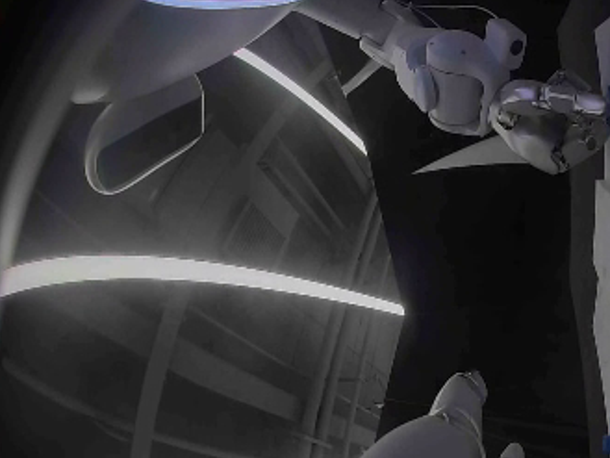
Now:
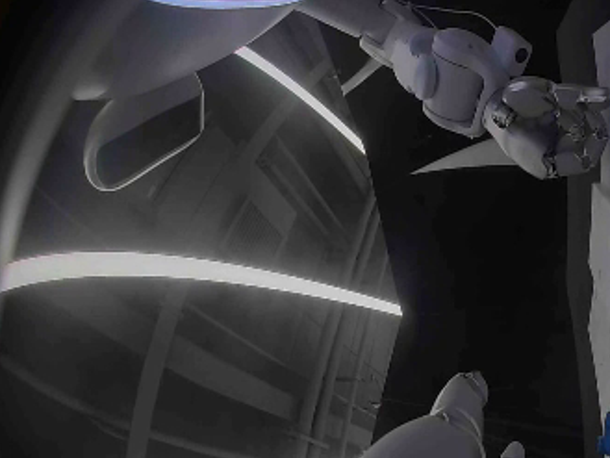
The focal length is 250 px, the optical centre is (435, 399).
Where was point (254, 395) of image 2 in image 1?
[258, 397]
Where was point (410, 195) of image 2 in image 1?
[412, 195]
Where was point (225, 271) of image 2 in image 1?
[227, 273]
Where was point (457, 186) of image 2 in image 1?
[458, 185]
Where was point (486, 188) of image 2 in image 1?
[488, 187]
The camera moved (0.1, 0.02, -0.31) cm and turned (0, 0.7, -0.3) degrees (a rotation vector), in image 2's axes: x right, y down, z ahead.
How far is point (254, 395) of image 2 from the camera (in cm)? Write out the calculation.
Same point in image 1: (258, 397)
Lens distortion: too large to triangulate
Estimated depth ≈ 183.3 cm
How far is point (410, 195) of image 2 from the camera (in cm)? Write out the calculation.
Same point in image 1: (412, 195)
Lens distortion: too large to triangulate
Estimated depth ≈ 131.1 cm
